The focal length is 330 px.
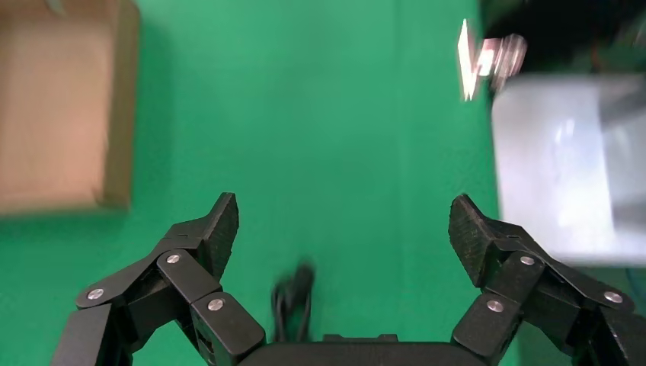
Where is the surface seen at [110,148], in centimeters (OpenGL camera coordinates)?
(-21.2, 3.9, -32.8)

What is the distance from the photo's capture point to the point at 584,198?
361mm

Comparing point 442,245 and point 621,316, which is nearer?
point 621,316

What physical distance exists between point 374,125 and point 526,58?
0.20m

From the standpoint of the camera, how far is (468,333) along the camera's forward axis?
0.08 meters

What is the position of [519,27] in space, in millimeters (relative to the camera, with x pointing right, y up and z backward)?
(221, 180, -370)

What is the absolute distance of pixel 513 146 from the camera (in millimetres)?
369

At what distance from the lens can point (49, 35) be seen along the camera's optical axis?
380 mm

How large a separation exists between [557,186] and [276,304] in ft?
1.08

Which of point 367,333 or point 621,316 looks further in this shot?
point 367,333

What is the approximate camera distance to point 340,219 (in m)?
0.35

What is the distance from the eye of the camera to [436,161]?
365 millimetres

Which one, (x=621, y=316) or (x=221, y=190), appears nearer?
(x=621, y=316)

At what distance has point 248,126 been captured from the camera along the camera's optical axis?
36.9 centimetres

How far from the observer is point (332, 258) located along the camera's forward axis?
0.34m

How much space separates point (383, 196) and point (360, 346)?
0.950ft

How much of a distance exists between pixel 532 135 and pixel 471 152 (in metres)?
0.07

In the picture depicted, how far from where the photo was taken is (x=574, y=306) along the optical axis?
9.7 centimetres

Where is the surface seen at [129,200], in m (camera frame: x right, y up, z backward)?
(-0.206, -0.014, -0.351)

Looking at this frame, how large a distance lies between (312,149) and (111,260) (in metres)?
0.24

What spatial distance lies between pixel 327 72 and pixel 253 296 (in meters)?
0.26
